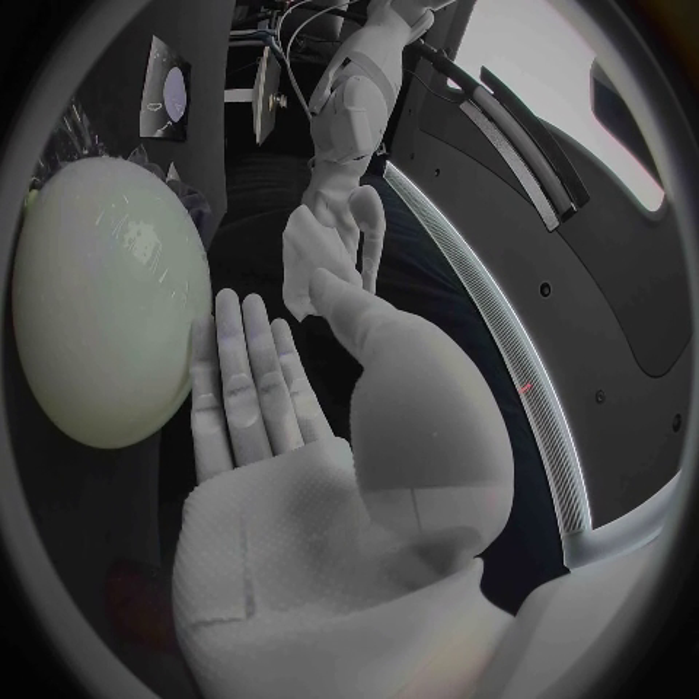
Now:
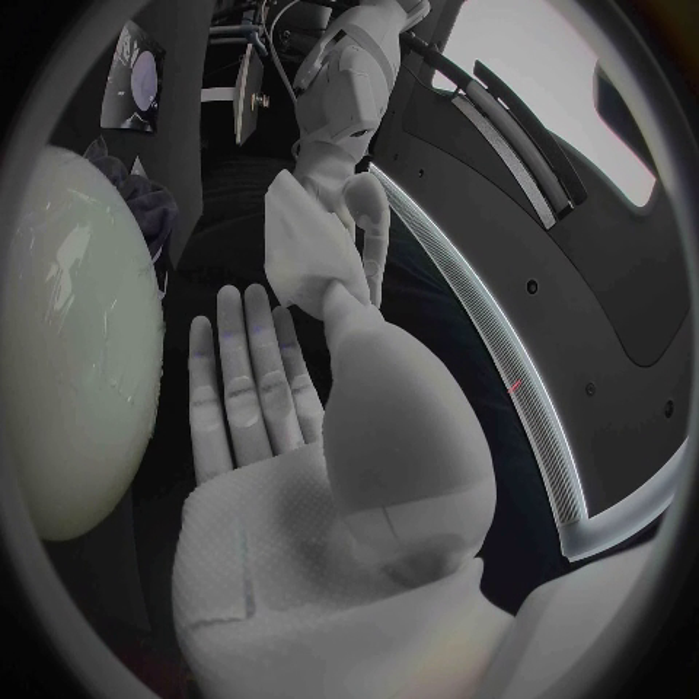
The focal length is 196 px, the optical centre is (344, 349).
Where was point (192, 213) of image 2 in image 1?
[218, 211]
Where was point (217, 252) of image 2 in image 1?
[239, 247]
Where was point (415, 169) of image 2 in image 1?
[431, 168]
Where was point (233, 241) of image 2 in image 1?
[254, 236]
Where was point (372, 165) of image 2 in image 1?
[389, 164]
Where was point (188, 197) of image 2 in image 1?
[215, 196]
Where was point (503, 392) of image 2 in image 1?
[513, 394]
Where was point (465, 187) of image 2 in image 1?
[480, 187]
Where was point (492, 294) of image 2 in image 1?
[505, 295]
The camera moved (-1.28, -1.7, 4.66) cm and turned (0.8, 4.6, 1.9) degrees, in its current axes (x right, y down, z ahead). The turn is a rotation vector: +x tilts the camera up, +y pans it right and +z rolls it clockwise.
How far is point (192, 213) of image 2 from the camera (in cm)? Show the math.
In image 1: (218, 211)
Lens distortion: too large to triangulate
Depth ≈ 39.4 cm
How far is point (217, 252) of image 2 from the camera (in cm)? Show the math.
In image 1: (239, 247)
Lens distortion: too large to triangulate
Depth ≈ 80.2 cm
